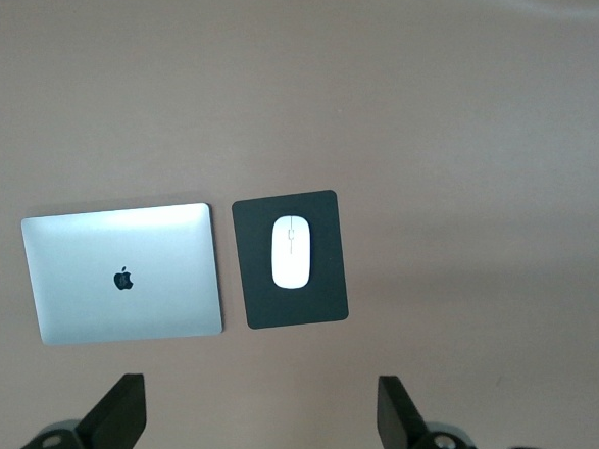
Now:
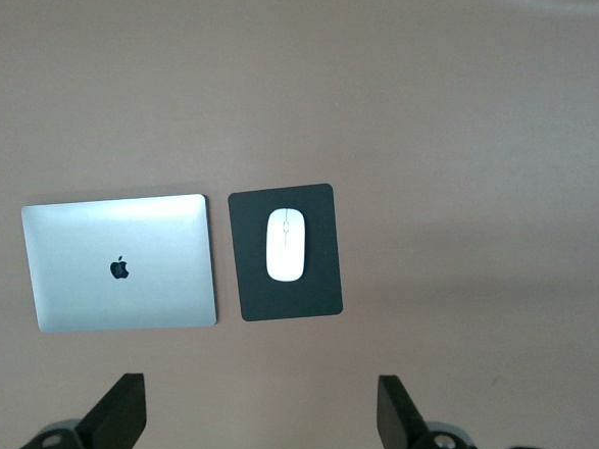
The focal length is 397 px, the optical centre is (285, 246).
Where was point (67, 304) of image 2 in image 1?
[71, 316]
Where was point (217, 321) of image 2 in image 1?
[223, 330]
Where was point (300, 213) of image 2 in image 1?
[305, 220]
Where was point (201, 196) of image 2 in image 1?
[205, 205]
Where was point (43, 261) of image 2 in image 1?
[45, 274]
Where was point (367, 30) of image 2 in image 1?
[369, 36]
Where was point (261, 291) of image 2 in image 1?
[267, 298]
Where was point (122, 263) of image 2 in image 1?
[126, 274]
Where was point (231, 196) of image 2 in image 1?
[234, 204]
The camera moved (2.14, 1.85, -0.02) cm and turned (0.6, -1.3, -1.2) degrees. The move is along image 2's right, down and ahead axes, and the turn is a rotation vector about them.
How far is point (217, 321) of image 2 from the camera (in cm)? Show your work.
In image 1: (223, 330)
Lens distortion: small
Without the rotation = (223, 330) rotated by (-0.6, 1.3, 1.2) degrees = (230, 333)
Shift in x = 230 − 217 = 13 px
Pixels from centre = 230 − 285 = -55 px
Depth = (focal length × move right − pixels from centre × move ahead) / shift = (397 × 2.14 − (-55) × (-0.02)) / 13 = (849.58 − 1.1) / 13 = 848.48 / 13 = 65.3 cm
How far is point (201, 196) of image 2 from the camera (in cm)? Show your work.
In image 1: (205, 205)
Lens distortion: small
Without the rotation = (205, 205) rotated by (-0.6, 1.3, 1.2) degrees = (215, 208)
Shift in x = 215 − 201 = 14 px
Pixels from centre = 215 − 285 = -70 px
Depth = (focal length × move right − pixels from centre × move ahead) / shift = (397 × 2.14 − (-70) × (-0.02)) / 14 = (849.58 − 1.4) / 14 = 848.18 / 14 = 60.6 cm
